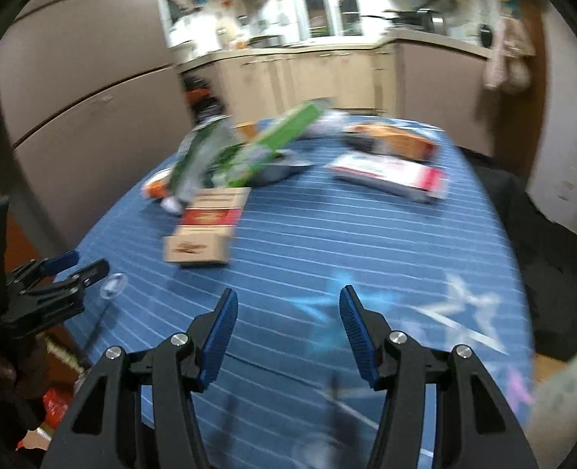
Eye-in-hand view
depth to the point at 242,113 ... 1.159m
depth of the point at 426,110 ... 0.783m
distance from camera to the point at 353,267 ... 0.172m
